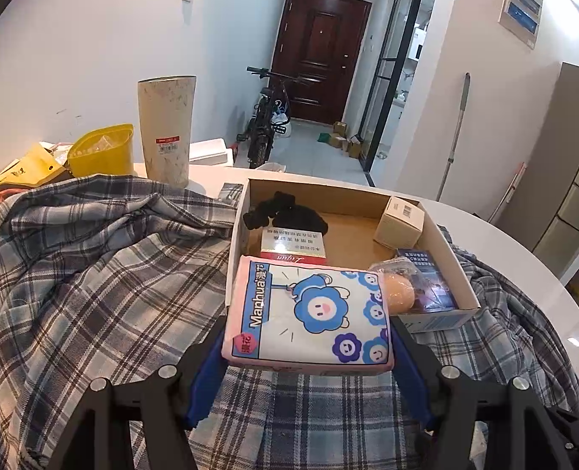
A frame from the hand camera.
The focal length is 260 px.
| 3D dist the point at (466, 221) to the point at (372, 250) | 12.4 inches |
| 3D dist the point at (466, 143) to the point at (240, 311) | 65.7 inches |
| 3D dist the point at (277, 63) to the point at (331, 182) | 148.4 inches |
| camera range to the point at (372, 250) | 11.7 inches |
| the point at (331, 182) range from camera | 17.7 inches |
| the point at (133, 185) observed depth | 10.8 inches |
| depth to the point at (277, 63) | 129.1 inches |
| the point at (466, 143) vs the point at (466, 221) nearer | the point at (466, 221) |
